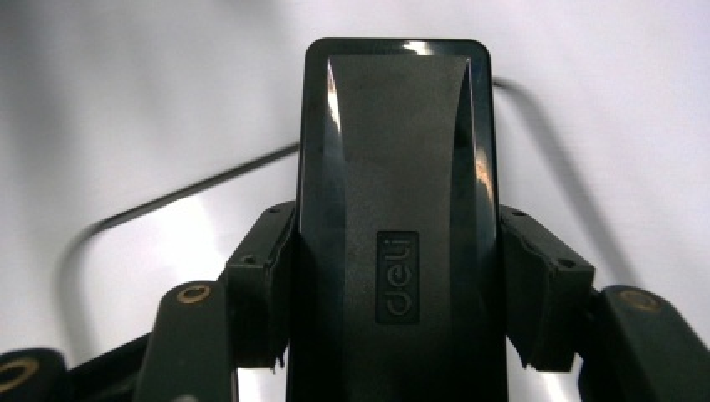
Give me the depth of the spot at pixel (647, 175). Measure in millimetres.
It's roughly 124 mm from the lens.

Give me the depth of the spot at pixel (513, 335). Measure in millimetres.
It's roughly 71 mm from the lens.

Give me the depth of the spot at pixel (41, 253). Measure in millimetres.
It's roughly 118 mm from the lens.

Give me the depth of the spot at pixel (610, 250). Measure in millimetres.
It's roughly 117 mm from the lens.

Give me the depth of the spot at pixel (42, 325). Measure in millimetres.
It's roughly 113 mm from the lens.

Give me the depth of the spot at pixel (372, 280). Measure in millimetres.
It's roughly 75 mm from the lens.

